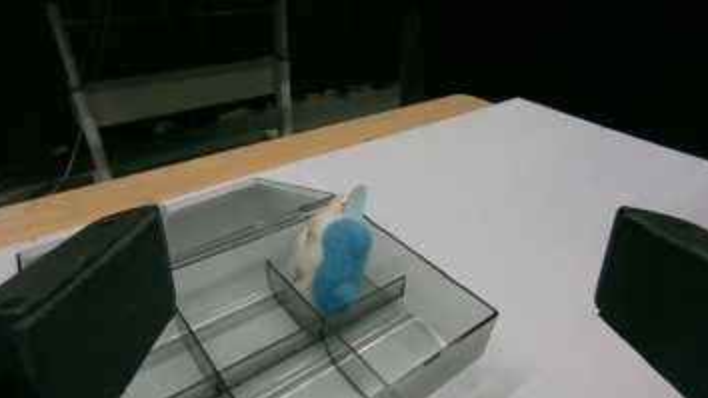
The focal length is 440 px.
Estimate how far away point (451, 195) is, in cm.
39.3
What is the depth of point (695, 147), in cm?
72.3
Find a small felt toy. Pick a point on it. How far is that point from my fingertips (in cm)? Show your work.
Where the fingertips would meet: at (390, 248), depth ≈ 11.2 cm
Small felt toy: at (333, 245), depth ≈ 24.0 cm
Forward = object depth − fingertip depth = 24.0 − 11.2 = 12.8 cm
Right of the fingertips ≈ -2.0 cm
Down from the fingertips ≈ 0.1 cm
Distance = √(forward² + right² + down²) = √(12.8² + (-2.0)² + 0.1²) = 13.0 cm
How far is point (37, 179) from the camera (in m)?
1.663
